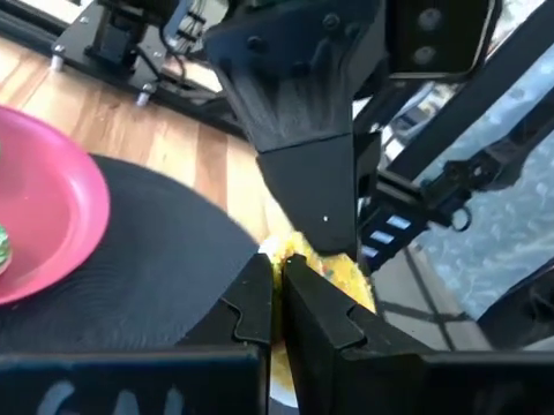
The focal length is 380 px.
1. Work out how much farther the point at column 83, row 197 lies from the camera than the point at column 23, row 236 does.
Around 4.4 cm
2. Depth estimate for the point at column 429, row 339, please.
Around 190.5 cm
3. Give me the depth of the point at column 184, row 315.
Around 31.0 cm
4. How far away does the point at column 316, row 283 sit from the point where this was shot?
Around 8.6 cm
